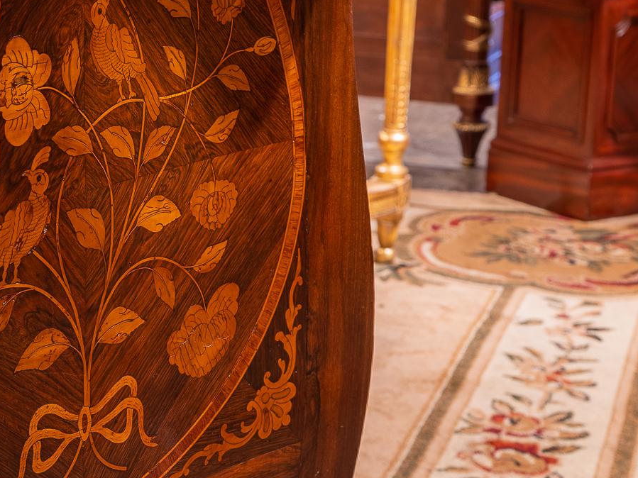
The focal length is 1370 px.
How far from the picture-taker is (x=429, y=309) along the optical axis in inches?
111

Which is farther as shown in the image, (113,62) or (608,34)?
(608,34)

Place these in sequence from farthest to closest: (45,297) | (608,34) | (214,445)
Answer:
(608,34), (214,445), (45,297)

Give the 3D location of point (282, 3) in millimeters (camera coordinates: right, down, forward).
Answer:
(-26, -168, 973)

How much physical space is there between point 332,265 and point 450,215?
2.44m

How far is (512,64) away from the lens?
144 inches

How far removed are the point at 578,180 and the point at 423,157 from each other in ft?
2.35

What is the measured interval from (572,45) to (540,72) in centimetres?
14

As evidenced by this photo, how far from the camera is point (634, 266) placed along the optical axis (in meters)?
3.15

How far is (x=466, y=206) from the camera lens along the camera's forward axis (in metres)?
3.59

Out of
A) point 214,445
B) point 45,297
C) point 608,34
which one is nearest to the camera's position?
point 45,297

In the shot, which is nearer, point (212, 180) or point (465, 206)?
point (212, 180)

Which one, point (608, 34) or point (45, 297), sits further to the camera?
point (608, 34)

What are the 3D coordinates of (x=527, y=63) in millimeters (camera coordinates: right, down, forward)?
(542, -459, 3618)

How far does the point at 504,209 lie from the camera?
357cm

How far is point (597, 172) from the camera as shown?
3.47 meters

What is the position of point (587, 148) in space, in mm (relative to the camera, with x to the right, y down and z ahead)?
(667, -226, 3469)

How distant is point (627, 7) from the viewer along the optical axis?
11.1 ft

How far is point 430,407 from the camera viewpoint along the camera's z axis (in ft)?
7.70

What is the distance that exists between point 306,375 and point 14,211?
1.11ft

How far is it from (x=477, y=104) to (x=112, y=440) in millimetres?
3057

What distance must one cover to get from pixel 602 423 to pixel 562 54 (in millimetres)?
1425

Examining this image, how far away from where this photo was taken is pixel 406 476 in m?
2.09
